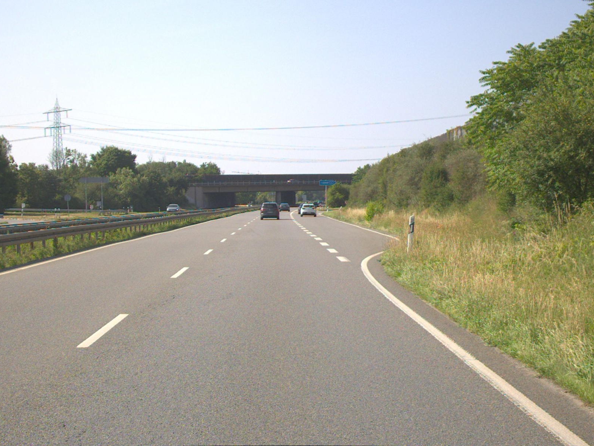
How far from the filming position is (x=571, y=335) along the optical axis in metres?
11.8

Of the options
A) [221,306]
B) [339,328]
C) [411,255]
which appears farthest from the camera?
[411,255]

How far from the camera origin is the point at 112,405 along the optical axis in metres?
9.54

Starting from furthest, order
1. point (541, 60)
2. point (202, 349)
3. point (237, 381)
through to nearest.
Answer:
point (541, 60)
point (202, 349)
point (237, 381)

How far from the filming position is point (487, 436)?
27.3 feet

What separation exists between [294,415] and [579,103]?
83.5ft

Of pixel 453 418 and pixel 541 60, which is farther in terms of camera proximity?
pixel 541 60

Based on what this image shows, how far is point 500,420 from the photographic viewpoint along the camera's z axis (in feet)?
29.9

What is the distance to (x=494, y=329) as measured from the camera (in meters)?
14.5

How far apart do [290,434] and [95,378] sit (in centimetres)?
308

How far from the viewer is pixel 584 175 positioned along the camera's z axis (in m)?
32.7

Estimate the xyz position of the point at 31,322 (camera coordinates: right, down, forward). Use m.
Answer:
(-3.34, 1.24, 15.97)

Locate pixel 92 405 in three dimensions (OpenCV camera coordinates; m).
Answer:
(-1.54, 1.36, 9.54)

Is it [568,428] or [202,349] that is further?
[202,349]

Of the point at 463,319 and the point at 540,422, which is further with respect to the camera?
the point at 463,319

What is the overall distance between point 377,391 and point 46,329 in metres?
5.88

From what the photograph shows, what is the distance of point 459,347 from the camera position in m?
13.5

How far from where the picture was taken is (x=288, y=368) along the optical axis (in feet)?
38.2

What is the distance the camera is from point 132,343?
535 inches

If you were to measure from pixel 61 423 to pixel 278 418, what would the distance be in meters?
1.53

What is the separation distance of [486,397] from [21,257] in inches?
960

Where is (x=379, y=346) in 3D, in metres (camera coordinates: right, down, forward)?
(0.88, 1.31, 13.55)

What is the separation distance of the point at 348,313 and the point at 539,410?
8140 millimetres
